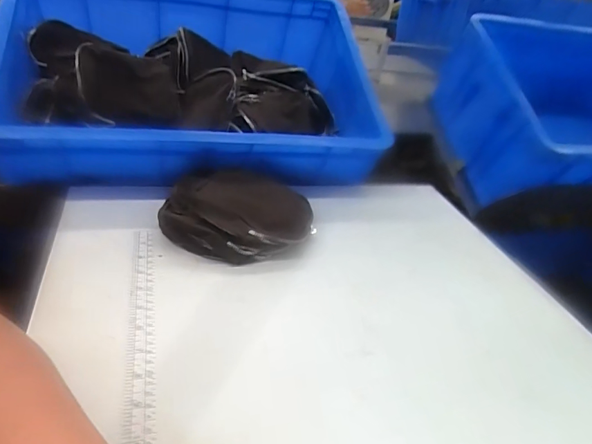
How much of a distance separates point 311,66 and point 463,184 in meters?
0.397

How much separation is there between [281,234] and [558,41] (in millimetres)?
980

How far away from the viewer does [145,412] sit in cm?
31.0

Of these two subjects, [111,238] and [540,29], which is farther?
[540,29]

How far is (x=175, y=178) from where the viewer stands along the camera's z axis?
0.582 m

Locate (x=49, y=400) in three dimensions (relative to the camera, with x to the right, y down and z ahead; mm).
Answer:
(-132, 96, 234)

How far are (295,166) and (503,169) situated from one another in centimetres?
42.6

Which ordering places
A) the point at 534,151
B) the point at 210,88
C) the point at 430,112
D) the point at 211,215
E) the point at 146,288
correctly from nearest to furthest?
the point at 146,288
the point at 211,215
the point at 210,88
the point at 534,151
the point at 430,112

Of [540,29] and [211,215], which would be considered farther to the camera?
[540,29]

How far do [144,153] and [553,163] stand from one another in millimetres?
663

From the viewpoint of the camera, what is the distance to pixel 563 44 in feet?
3.509

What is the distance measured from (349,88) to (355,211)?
228mm

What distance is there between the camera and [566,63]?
1.099m

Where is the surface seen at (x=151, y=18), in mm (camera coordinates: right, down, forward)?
(-248, -348, 746)

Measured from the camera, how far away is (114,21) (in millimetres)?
768

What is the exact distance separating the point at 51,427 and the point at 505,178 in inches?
31.87

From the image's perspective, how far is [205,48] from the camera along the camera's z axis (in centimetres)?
72.2

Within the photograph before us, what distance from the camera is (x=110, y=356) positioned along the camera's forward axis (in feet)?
1.136

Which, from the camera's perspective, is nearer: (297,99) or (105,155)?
(105,155)

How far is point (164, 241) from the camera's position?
477mm

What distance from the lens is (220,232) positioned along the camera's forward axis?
45.6 centimetres

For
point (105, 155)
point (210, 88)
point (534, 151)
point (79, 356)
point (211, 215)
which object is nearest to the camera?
point (79, 356)

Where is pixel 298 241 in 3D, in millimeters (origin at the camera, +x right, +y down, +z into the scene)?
(3, 22, 496)
